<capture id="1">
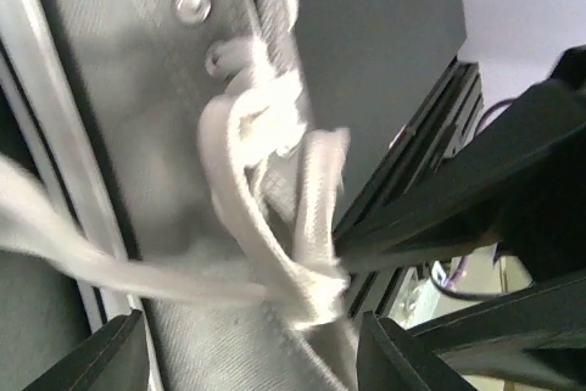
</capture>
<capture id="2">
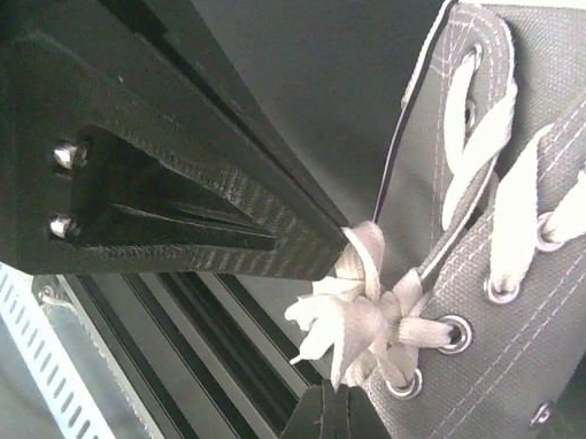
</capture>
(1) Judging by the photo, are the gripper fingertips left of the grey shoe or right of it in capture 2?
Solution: left
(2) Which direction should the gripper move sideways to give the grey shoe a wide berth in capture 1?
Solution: right
